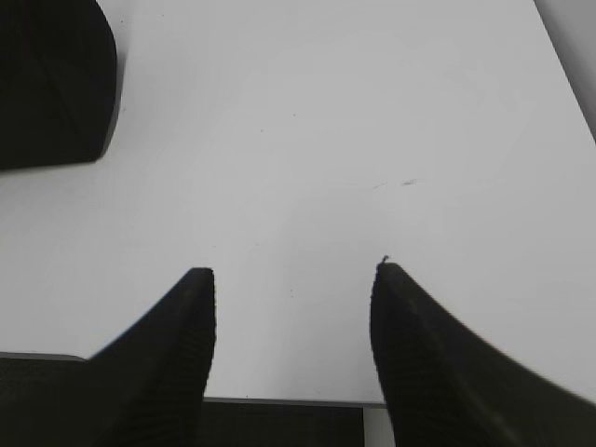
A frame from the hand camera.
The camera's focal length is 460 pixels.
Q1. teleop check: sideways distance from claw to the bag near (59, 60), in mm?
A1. left: 174 mm

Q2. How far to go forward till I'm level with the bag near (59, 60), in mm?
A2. around 269 mm

